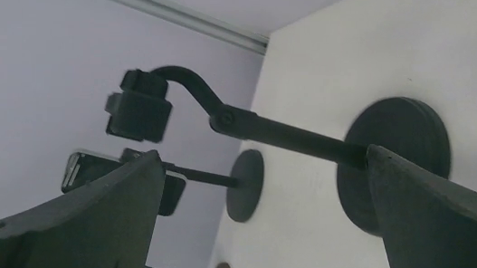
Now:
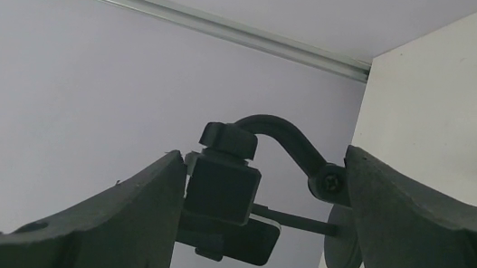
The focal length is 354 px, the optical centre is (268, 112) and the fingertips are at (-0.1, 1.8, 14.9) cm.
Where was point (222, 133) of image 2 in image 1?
[139, 78]
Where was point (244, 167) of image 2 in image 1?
[159, 99]
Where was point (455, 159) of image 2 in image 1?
[327, 110]
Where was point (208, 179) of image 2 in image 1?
[132, 107]
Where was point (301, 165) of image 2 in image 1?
[203, 105]
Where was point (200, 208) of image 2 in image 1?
[127, 127]
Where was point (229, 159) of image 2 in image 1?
[146, 95]
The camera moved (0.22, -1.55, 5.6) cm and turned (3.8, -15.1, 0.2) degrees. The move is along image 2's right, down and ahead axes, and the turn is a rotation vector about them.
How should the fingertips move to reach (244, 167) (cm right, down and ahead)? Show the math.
Same point in image 1: (159, 99)
Lens distortion: small
With the camera's turn undone = (159, 99) rotated by (-3.8, 15.1, -0.2) degrees = (256, 123)
Disparity in y = 123 - 167 = -44 px
Pixels from centre = 123 - 112 = 11 px
Depth = (focal length * move down - pixels from centre * move ahead) / disparity = (354 * (-1.55) - 11 * 5.6) / (-44) = (-548.7 - 61.6) / (-44) = -610.3 / (-44) = 13.9 cm
Right of the camera = (x - centre x) * depth / focal length = (244 - 268) * 13.9 / 354 = -0.9 cm
Down from the camera = (y - centre y) * depth / focal length = (167 - 112) * 13.9 / 354 = 2.2 cm
Offset = (right, down, depth) - fingertips = (-0.9, 2.2, 13.9) - (-0.1, 1.8, 14.9) = (-0.8, 0.4, -1.0) cm
Between the fingers? yes
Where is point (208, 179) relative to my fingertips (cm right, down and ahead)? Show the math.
Same point in image 1: (132, 107)
Lens distortion: small
With the camera's turn undone = (132, 107) rotated by (-3.8, 15.1, -0.2) degrees = (231, 131)
Disparity in y = 131 - 179 = -48 px
Pixels from centre = 131 - 112 = 19 px
Depth = (focal length * move down - pixels from centre * move ahead) / disparity = (354 * (-1.55) - 19 * 5.6) / (-48) = (-548.7 - 106.4) / (-48) = -655.1 / (-48) = 13.6 cm
Right of the camera = (x - centre x) * depth / focal length = (208 - 268) * 13.6 / 354 = -2.3 cm
Down from the camera = (y - centre y) * depth / focal length = (179 - 112) * 13.6 / 354 = 2.6 cm
Offset = (right, down, depth) - fingertips = (-2.3, 2.6, 13.6) - (-0.1, 1.8, 14.9) = (-2.2, 0.8, -1.3) cm
Between the fingers? maybe
